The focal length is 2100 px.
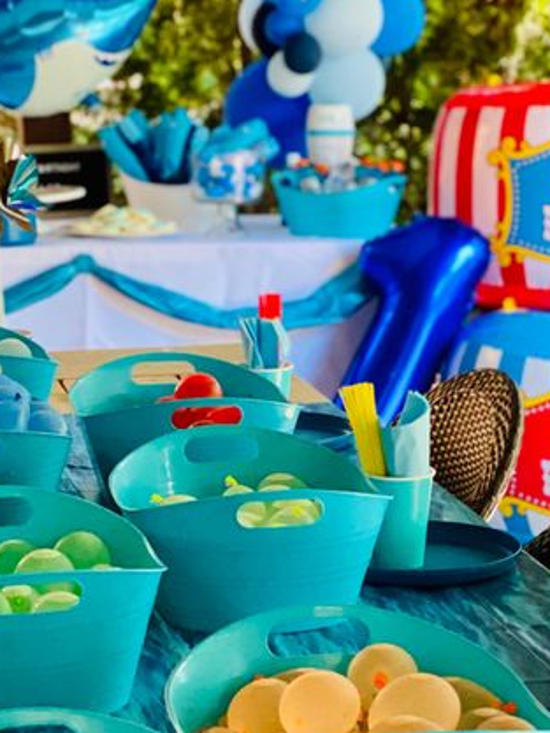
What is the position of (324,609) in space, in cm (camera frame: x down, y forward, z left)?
(19, 168, -4)

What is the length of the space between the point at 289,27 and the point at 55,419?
375 cm

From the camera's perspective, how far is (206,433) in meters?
2.50

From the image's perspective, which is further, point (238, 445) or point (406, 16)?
point (406, 16)

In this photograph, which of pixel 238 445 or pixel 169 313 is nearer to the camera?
pixel 238 445

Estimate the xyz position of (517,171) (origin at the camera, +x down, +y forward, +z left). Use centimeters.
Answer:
(-51, 557, -64)

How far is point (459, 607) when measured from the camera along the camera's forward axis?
87.7 inches

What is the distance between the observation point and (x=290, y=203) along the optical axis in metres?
5.94

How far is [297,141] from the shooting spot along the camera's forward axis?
6.52 m

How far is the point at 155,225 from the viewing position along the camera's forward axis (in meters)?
5.86

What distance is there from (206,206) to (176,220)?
11 cm

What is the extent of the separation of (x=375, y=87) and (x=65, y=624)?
4.78m

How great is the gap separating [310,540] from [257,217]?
4495 millimetres

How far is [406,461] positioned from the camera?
2313 millimetres

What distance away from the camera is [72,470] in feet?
9.80

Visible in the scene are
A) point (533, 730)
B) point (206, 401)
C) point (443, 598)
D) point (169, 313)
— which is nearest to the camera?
point (533, 730)

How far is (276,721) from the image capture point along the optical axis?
1.55 meters

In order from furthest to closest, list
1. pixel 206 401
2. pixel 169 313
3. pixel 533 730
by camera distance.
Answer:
pixel 169 313 > pixel 206 401 > pixel 533 730

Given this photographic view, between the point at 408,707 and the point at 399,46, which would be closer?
the point at 408,707

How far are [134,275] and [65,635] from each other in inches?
152

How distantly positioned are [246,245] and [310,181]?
0.32 metres

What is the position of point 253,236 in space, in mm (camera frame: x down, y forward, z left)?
(-362, 5887, 59)

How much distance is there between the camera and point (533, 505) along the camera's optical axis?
18.0ft
